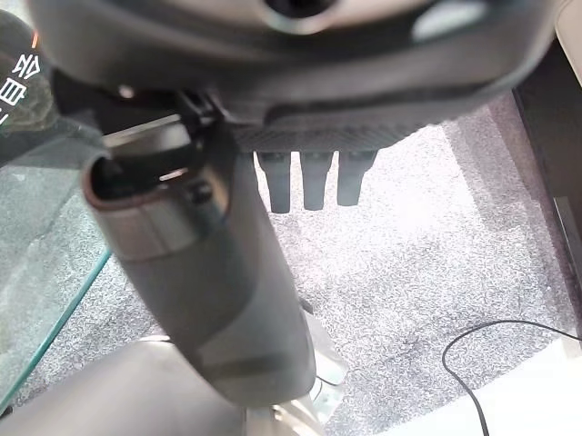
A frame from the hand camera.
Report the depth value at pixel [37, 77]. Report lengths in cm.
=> 25.0 cm.
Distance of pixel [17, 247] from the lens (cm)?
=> 54.3 cm.
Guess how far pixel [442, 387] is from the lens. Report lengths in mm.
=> 556 mm.
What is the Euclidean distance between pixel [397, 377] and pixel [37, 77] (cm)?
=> 70.0 cm.
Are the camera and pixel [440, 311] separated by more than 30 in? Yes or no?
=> No.
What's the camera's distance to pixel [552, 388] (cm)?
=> 57.2 cm.
